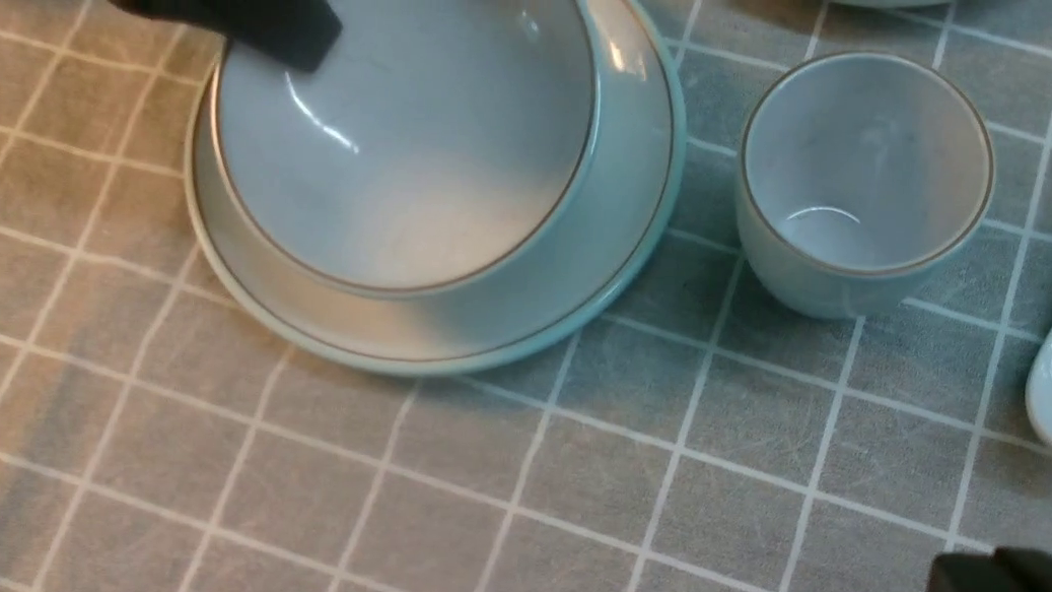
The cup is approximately 0.07 meters in width.
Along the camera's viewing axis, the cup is 0.32 meters out.
